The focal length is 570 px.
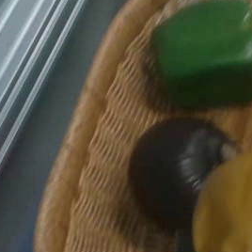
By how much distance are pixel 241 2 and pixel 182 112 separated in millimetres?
91

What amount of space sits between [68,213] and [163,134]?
83 mm

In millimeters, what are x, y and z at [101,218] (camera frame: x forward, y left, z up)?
(391, 17, -64)

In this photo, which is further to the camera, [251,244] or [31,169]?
[31,169]

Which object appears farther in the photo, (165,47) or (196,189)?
(165,47)

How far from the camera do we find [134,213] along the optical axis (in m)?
0.396

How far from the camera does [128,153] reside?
421 millimetres

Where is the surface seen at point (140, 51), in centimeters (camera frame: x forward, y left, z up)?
(44.7, -1.1, 5.8)

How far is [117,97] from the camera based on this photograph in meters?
0.430

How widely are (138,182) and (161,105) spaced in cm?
10.0

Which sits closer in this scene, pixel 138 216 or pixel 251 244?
pixel 251 244

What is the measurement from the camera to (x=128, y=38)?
0.440 metres

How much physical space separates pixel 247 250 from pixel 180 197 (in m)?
0.198

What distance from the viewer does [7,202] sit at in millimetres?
600

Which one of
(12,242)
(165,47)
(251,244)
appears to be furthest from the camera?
(12,242)

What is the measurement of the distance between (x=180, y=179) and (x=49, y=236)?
8.8 cm

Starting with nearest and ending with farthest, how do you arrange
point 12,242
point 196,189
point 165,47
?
point 196,189
point 165,47
point 12,242

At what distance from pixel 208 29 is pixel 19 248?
35.1 centimetres

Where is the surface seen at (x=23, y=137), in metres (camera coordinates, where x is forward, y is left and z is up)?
(0.605, 0.107, -0.013)

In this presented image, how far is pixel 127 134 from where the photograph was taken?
0.427 m

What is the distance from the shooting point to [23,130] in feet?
1.971

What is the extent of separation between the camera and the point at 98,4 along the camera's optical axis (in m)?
0.683

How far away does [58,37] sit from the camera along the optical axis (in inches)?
23.01
